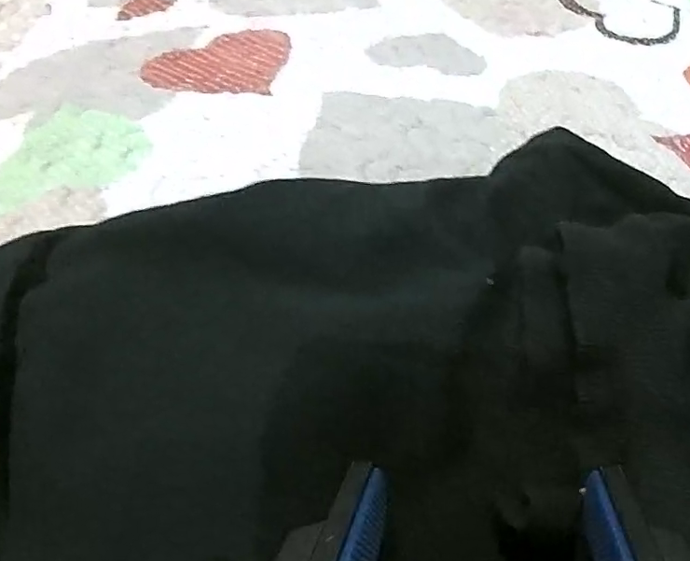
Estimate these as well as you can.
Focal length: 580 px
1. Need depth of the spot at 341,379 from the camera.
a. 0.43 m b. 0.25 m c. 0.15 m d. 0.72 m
c
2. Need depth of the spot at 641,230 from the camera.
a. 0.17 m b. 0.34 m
a
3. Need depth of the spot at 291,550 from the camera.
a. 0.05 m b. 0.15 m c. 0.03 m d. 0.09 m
d
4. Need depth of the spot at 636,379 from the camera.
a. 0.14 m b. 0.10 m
a
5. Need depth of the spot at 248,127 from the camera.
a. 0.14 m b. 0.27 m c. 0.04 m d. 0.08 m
b
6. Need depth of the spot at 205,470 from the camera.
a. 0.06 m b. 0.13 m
b
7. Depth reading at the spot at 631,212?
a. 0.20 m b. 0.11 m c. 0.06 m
a
